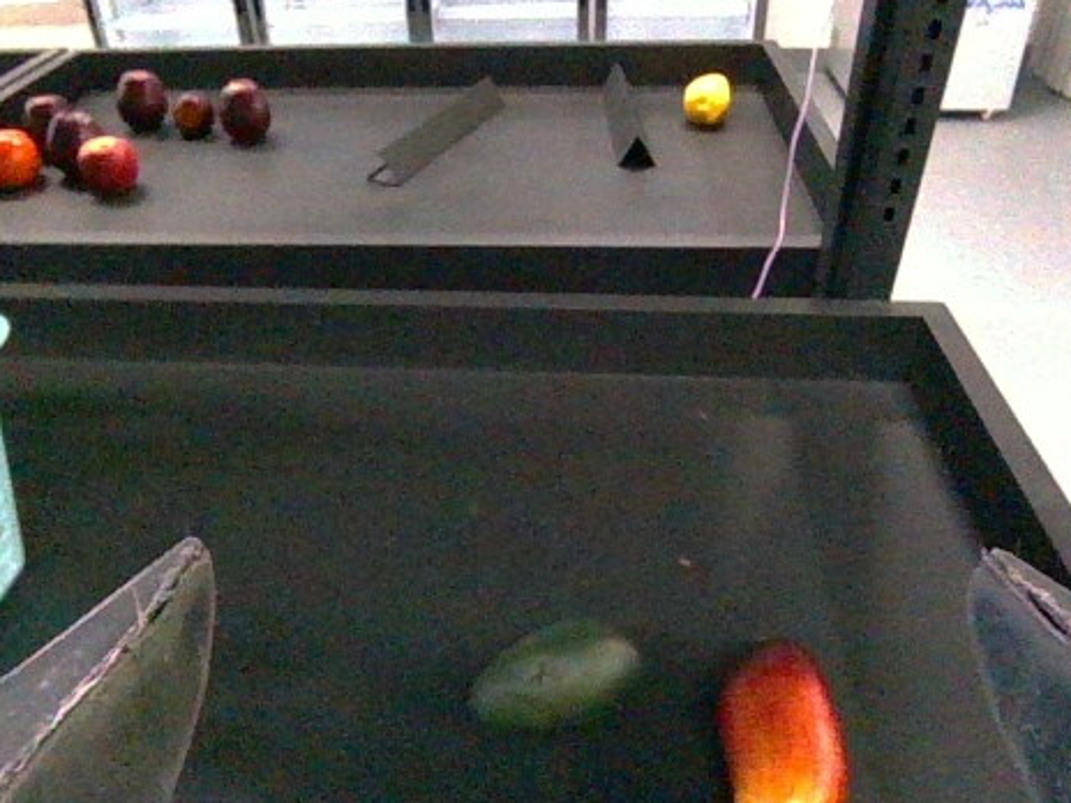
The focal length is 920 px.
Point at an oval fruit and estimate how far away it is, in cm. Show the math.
Pixel: (785, 746)
Edges: (725, 760), (844, 739)
Apparent size = sqrt((844 - 725)^2 + (760 - 739)^2) = 121 px
Actual size ≈ 6.2 cm
Distance = focal length * actual size / apparent size = 920 * 6.2 / 121 = 47.1 cm
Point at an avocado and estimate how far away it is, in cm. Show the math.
Pixel: (559, 674)
Edges: (483, 719), (625, 637)
Apparent size = sqrt((625 - 483)^2 + (719 - 637)^2) = 164 px
Actual size ≈ 9.2 cm
Distance = focal length * actual size / apparent size = 920 * 9.2 / 164 = 51.6 cm
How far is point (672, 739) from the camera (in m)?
0.52
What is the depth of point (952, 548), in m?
0.65
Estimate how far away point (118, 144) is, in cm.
120.2
